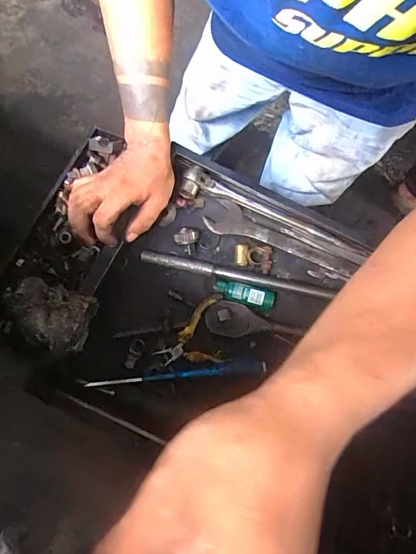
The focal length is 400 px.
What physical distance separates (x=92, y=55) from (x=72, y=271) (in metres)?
1.101

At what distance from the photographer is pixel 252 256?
522 millimetres

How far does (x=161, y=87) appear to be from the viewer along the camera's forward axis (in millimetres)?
446

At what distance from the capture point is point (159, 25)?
0.418 meters

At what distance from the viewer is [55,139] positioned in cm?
126.9

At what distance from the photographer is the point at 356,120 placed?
0.639m

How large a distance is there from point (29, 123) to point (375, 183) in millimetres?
1096

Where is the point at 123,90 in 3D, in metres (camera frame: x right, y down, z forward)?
(-0.095, -0.210, 0.453)

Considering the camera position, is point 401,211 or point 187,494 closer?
point 187,494

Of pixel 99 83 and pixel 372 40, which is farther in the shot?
pixel 99 83

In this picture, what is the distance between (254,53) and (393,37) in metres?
0.427

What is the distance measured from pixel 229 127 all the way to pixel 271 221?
1.454 ft

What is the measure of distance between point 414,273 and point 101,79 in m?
1.355

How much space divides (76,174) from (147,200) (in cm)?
12.4

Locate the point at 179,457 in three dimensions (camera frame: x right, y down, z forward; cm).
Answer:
(-1.1, 6.7, 14.9)

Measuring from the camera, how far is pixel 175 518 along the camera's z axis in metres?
0.134

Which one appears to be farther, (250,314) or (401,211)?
(401,211)

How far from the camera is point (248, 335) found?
49.4 centimetres

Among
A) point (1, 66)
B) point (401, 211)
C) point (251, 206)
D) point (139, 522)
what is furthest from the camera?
point (1, 66)

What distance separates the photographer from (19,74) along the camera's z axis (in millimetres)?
1298

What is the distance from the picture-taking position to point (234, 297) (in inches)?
19.59

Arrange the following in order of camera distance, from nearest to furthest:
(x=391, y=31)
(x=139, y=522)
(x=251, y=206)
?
(x=139, y=522) < (x=391, y=31) < (x=251, y=206)

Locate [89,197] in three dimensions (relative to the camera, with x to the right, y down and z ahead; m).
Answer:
(-0.132, -0.089, 0.448)
